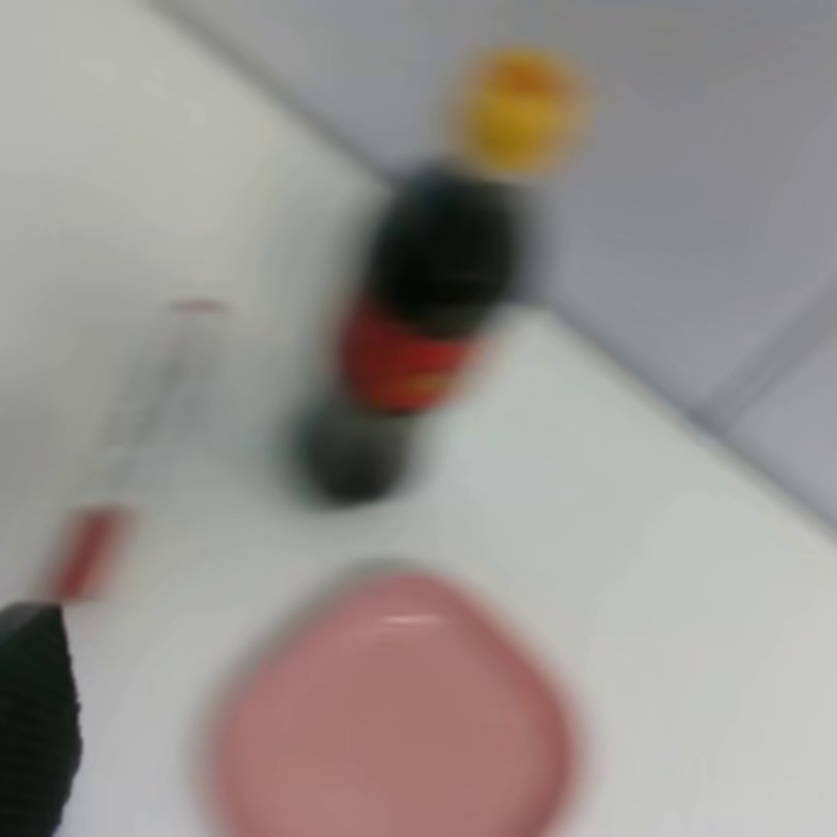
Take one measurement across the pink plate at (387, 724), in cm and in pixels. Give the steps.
Real span ≈ 13.9 cm
Edge pixels: (227, 705), (562, 705)
Span in the image = 562 − 227 = 335 px
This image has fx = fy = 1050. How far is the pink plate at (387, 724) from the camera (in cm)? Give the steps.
Depth = focal length × real span / span in the image = 1050 × 13.9 / 335 = 43.6 cm
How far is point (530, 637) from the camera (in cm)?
46.5
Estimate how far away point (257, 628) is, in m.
0.43
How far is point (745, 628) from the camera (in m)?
0.50
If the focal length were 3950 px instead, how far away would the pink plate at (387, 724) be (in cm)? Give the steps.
Depth = focal length × real span / span in the image = 3950 × 13.9 / 335 = 163.9 cm
